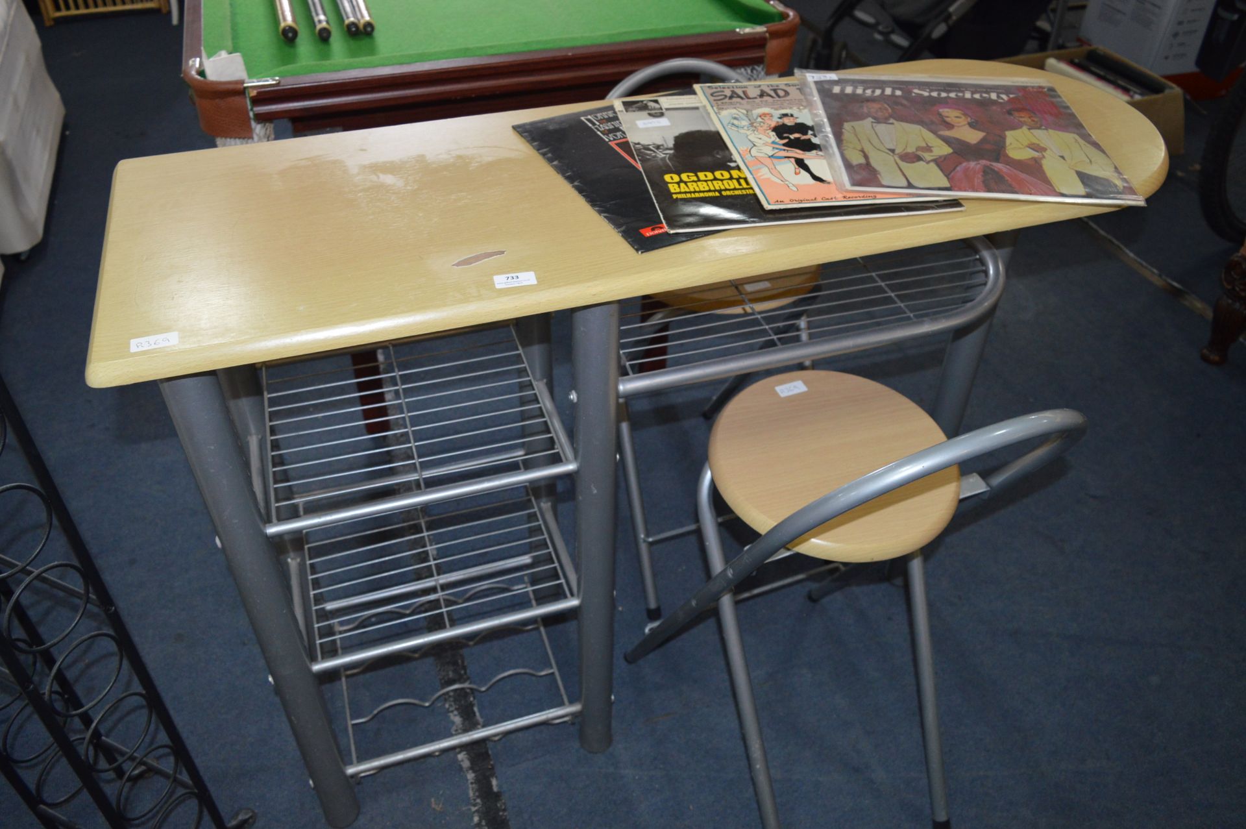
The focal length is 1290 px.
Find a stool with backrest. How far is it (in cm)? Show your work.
Pixel: (690, 302)
Endpoints: (655, 616), (725, 67)
Size in pixels = √((725 − 655)² + (616 − 67)²) = 553 px
True size ≈ 72.0 cm
Distance from the camera = focal length × true size ÷ size in pixels = 1290 × 72.0 ÷ 553 = 168.0 cm
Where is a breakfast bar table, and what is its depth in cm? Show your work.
Pixel: (422, 278)
Endpoints: (93, 383), (1163, 173)
Size in pixels = √((1163 − 93)² + (383 − 173)²) = 1090 px
True size ≈ 106.4 cm
Distance from the camera = focal length × true size ÷ size in pixels = 1290 × 106.4 ÷ 1090 = 125.9 cm
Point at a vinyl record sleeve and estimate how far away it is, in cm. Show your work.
Pixel: (719, 174)
Endpoints: (620, 120), (961, 207)
Size in pixels = √((961 − 620)² + (207 − 120)²) = 352 px
True size ≈ 35.2 cm
Distance from the camera = focal length × true size ÷ size in pixels = 1290 × 35.2 ÷ 352 = 129.0 cm
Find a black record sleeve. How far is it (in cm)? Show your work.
Pixel: (603, 172)
Endpoints: (553, 117), (668, 245)
Size in pixels = √((668 − 553)² + (245 − 117)²) = 172 px
True size ≈ 17.5 cm
Distance from the camera = focal length × true size ÷ size in pixels = 1290 × 17.5 ÷ 172 = 131.2 cm
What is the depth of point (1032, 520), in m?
2.019
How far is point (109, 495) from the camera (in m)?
2.017
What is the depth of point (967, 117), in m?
1.391
